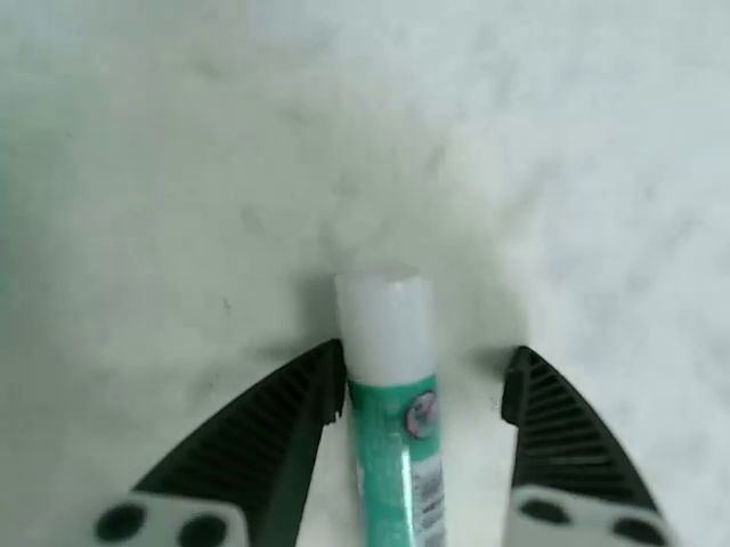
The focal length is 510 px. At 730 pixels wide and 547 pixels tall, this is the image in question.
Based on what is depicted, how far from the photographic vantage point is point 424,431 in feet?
0.42

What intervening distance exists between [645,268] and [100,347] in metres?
0.16

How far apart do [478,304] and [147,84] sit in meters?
0.11

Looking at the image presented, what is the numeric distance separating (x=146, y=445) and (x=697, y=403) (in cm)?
16.7

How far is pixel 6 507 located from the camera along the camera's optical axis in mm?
161

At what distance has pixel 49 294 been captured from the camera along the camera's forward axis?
14.6cm

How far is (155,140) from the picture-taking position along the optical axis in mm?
138

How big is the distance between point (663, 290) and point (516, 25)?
0.09m

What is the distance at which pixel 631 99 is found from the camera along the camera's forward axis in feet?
0.46

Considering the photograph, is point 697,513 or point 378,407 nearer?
point 378,407

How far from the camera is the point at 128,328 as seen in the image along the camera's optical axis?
147mm

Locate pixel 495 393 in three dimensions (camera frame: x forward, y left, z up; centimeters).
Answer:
(15.4, -3.6, -3.6)

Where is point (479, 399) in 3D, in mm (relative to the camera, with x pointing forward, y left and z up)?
(154, -31, -38)

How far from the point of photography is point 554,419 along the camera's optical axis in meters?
0.10

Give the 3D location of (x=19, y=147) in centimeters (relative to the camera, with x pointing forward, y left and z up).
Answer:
(13.8, 9.5, 3.4)

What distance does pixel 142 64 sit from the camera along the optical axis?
0.14 metres

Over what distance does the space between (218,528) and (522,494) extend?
46mm

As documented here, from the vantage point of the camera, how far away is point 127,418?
152mm

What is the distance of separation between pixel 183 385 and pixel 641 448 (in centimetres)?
14.1
